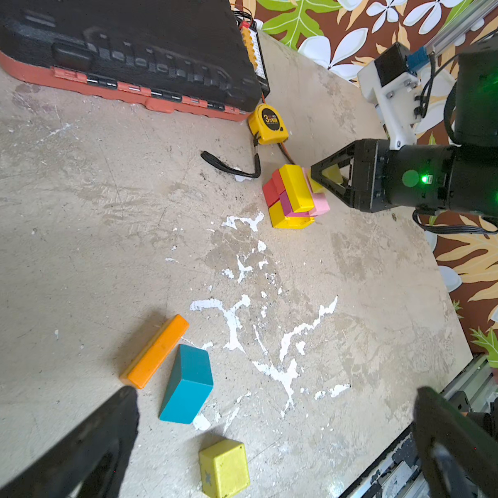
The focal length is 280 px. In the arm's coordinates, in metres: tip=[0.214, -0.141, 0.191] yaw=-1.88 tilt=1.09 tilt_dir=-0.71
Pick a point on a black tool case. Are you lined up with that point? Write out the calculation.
Black tool case: pixel (146, 52)
Going straight down, the gripper lands at: (135, 407)
Error right in the image ≈ -0.067 m, ignoring height (the point only appears right of the landing spot because of the viewpoint)
Error up in the image ≈ 0.291 m
Image right, in the arm's axes = (cos(yaw), sin(yaw)) = (cos(-1.88), sin(-1.88)) = (-0.304, -0.953)
Image up, in the arm's axes = (-sin(yaw), cos(yaw)) = (0.953, -0.304)
Move = error right · image right + error up · image up = -0.067 · (-0.304, -0.953) + 0.291 · (0.953, -0.304) = (0.298, -0.025) m
Target = tip + move = (0.214, -0.141) + (0.298, -0.025) = (0.512, -0.166) m
Distance to move = √(0.298² + (-0.025)²) = 0.299 m
Lined up (within 0.02 m)? 0.299 ≥ 0.02, so no
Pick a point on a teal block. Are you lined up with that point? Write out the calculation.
Teal block: pixel (190, 384)
Going straight down, the gripper lands at: (135, 407)
Error right in the image ≈ 0.034 m
Error up in the image ≈ 0.015 m
Image right, in the arm's axes = (cos(yaw), sin(yaw)) = (cos(-1.88), sin(-1.88)) = (-0.304, -0.953)
Image up, in the arm's axes = (-sin(yaw), cos(yaw)) = (0.953, -0.304)
Move = error right · image right + error up · image up = 0.034 · (-0.304, -0.953) + 0.015 · (0.953, -0.304) = (0.004, -0.037) m
Target = tip + move = (0.214, -0.141) + (0.004, -0.037) = (0.218, -0.178) m
Distance to move = √(0.004² + (-0.037)²) = 0.037 m
Lined up (within 0.02 m)? 0.037 ≥ 0.02, so no
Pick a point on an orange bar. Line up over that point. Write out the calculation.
Orange bar: pixel (137, 374)
Going straight down, the gripper lands at: (135, 407)
Error right in the image ≈ -0.009 m
Error up in the image ≈ 0.020 m
Image right, in the arm's axes = (cos(yaw), sin(yaw)) = (cos(-1.88), sin(-1.88)) = (-0.304, -0.953)
Image up, in the arm's axes = (-sin(yaw), cos(yaw)) = (0.953, -0.304)
Move = error right · image right + error up · image up = -0.009 · (-0.304, -0.953) + 0.020 · (0.953, -0.304) = (0.022, 0.002) m
Target = tip + move = (0.214, -0.141) + (0.022, 0.002) = (0.236, -0.139) m
Distance to move = √(0.022² + 0.002²) = 0.022 m
Lined up to begin with (within 0.02 m)? 0.022 ≥ 0.02, so no
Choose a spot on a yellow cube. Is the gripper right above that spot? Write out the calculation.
Yellow cube: pixel (223, 459)
Going straight down, the gripper lands at: (135, 407)
Error right in the image ≈ 0.069 m
Error up in the image ≈ -0.035 m
Image right, in the arm's axes = (cos(yaw), sin(yaw)) = (cos(-1.88), sin(-1.88)) = (-0.304, -0.953)
Image up, in the arm's axes = (-sin(yaw), cos(yaw)) = (0.953, -0.304)
Move = error right · image right + error up · image up = 0.069 · (-0.304, -0.953) + (-0.035) · (0.953, -0.304) = (-0.054, -0.055) m
Target = tip + move = (0.214, -0.141) + (-0.054, -0.055) = (0.160, -0.196) m
Distance to move = √((-0.054)² + (-0.055)²) = 0.077 m
Lined up (within 0.02 m)? 0.077 ≥ 0.02, so no
